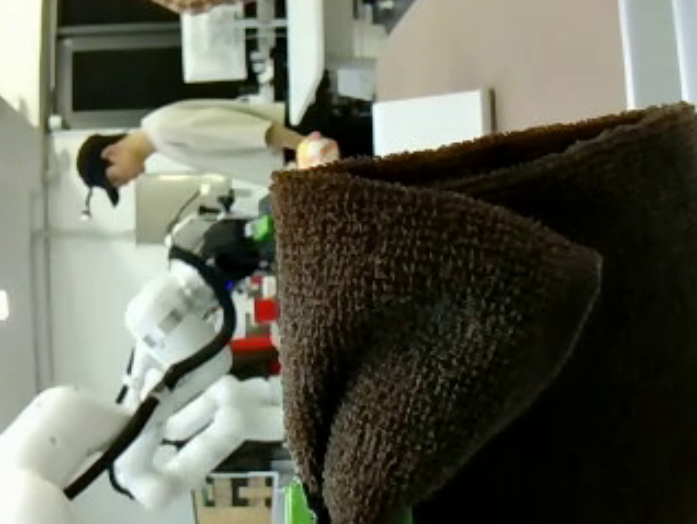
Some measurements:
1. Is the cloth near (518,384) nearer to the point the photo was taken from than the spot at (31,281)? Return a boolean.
true
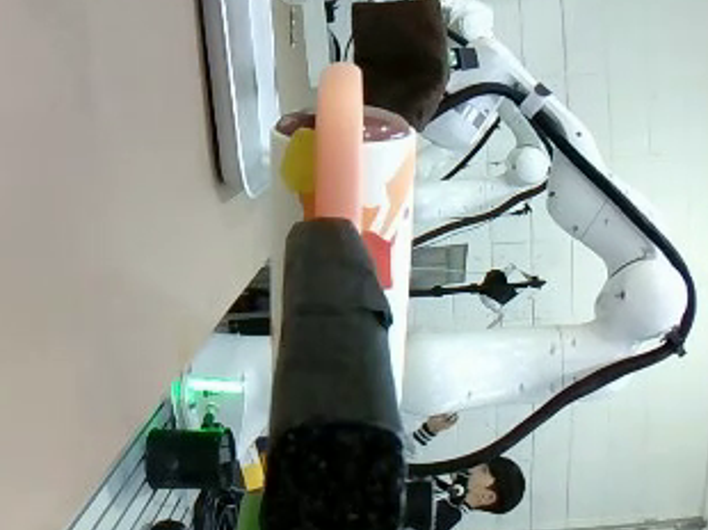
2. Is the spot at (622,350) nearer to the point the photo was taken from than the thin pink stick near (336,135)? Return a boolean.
false
